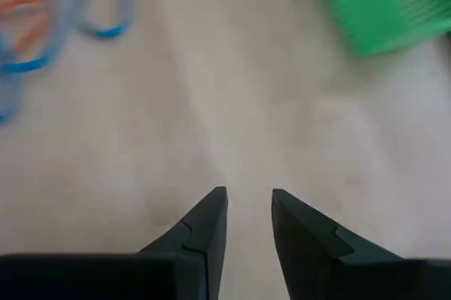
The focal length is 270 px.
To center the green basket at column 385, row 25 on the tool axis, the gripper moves 4 in to the right and 3 in up.
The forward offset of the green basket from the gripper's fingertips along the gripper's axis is 5 in.
